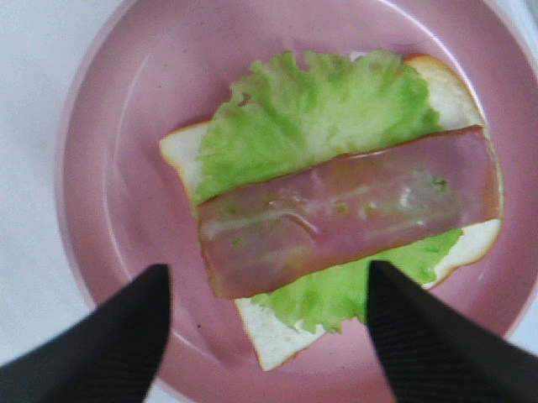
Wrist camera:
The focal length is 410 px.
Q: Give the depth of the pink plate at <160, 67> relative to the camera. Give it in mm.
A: 175
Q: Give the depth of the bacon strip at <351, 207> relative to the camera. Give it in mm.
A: 164
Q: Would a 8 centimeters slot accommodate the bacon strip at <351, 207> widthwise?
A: Yes.
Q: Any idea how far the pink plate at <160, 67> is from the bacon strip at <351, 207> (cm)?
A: 9.8
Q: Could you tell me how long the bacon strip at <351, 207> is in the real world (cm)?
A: 12.5
